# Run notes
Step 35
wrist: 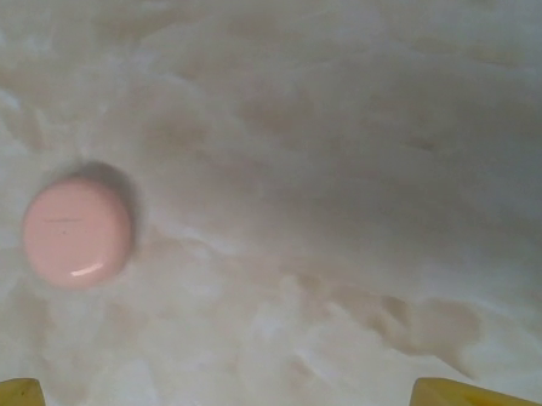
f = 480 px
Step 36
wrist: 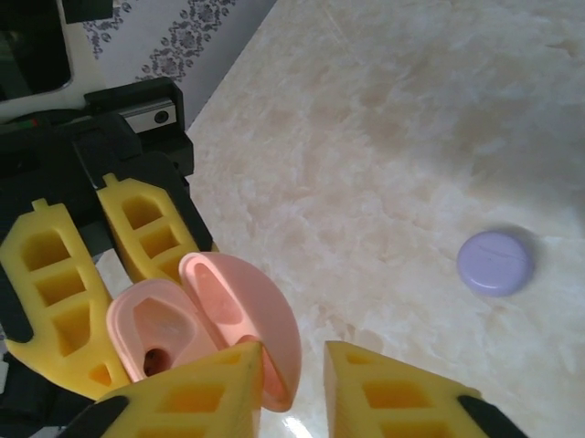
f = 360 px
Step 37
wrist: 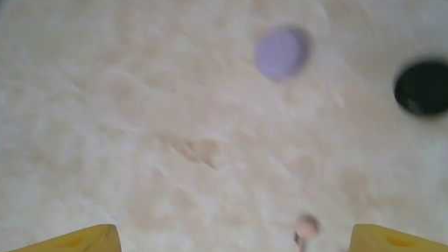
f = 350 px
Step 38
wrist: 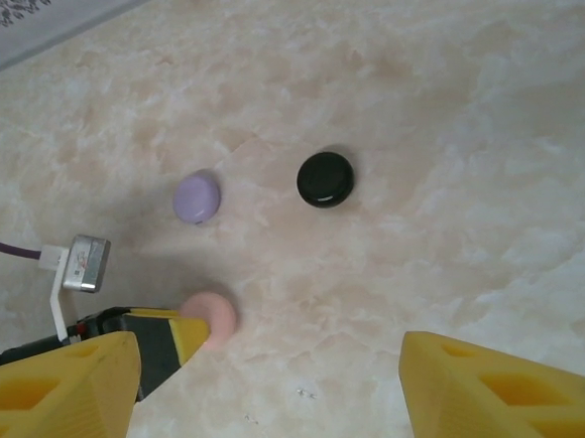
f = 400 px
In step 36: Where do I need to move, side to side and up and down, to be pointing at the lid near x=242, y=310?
0.5 in left and 0.4 in up.

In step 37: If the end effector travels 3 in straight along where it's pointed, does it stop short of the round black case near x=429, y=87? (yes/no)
Yes.

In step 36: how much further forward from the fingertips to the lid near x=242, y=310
0.2 in.

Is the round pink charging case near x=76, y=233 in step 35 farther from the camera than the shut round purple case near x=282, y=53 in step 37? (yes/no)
No.

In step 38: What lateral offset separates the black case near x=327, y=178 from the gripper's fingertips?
2.0 in right.

